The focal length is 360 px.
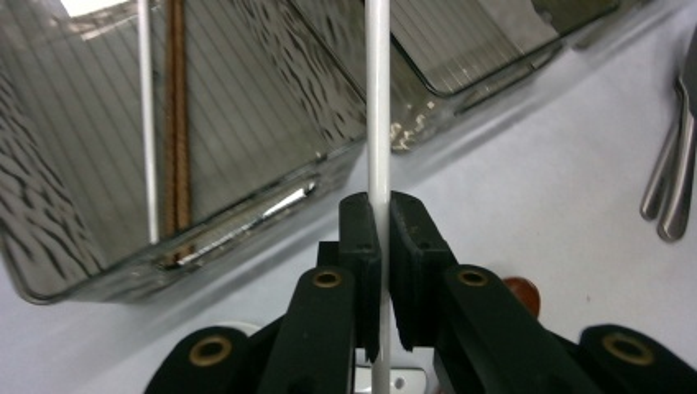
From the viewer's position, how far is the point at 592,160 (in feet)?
0.902

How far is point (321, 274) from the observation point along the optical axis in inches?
2.80

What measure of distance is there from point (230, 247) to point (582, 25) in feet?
0.785

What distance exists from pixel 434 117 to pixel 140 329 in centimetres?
19.8

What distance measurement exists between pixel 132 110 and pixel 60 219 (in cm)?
8.2

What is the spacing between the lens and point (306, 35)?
0.184 metres

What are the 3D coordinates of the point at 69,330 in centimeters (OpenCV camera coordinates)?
(-14.5, 7.0, 18.4)

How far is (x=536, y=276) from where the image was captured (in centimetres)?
23.9

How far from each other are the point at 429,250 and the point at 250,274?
0.516 ft

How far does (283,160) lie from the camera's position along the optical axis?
23.2cm

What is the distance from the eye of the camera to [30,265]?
13.3 cm

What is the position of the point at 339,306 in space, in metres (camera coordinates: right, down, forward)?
(-0.002, 0.019, 0.062)

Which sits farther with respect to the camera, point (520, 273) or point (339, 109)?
point (520, 273)

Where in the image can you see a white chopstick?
[375,99]

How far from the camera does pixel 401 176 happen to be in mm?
244

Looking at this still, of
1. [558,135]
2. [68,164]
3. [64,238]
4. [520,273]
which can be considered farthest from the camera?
[558,135]

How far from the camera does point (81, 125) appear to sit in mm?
217

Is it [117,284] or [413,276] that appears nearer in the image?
[413,276]
